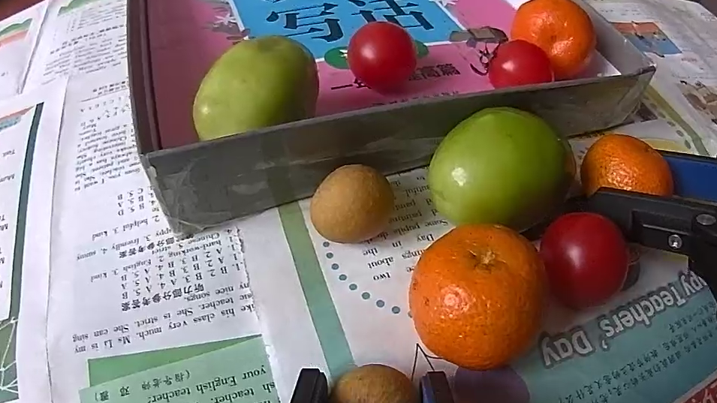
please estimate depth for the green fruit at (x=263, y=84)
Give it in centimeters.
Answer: around 12.9 centimeters
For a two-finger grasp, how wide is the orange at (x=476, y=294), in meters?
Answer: around 0.036 meters
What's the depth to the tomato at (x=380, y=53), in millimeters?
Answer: around 169 millimeters
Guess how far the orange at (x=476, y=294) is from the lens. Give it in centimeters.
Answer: around 11.5 centimeters
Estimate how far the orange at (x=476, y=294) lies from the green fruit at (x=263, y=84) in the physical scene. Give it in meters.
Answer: around 0.086 meters
